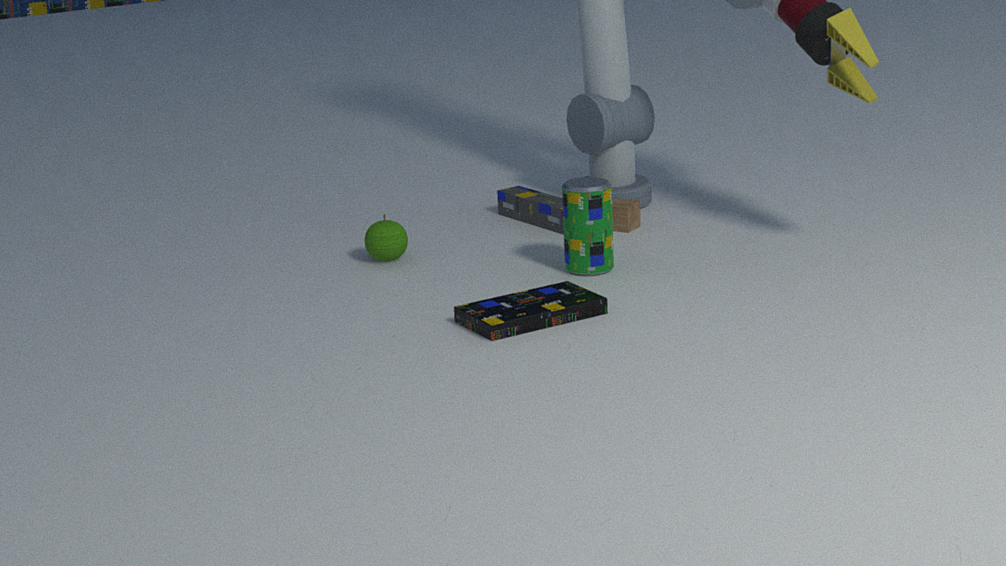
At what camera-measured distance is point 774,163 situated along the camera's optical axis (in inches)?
114.57

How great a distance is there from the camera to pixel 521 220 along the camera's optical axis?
264.1 cm

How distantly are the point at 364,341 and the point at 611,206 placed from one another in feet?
1.343

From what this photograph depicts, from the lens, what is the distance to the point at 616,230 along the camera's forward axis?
2566 mm

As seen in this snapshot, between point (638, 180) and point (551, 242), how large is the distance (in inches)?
9.65

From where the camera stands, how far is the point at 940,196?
8.759 ft

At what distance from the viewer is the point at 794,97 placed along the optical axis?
340.3 cm

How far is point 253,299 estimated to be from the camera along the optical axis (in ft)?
7.673

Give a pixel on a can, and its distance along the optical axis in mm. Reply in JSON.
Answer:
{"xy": [588, 226], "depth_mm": 2340}

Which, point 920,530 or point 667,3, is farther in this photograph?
point 667,3

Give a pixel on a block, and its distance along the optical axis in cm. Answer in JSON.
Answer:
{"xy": [625, 215], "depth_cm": 255.1}

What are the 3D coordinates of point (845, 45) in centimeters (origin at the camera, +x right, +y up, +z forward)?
(43.2, 30.0, 223.5)

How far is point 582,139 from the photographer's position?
2663 mm

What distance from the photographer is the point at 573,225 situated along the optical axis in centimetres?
234.6

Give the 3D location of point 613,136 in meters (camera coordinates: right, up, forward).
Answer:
(0.164, 0.218, 2.632)

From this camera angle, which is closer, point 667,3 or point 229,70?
point 229,70

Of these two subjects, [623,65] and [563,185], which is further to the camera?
[623,65]

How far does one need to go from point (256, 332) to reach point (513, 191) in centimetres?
59.4

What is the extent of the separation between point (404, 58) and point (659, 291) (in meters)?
1.852
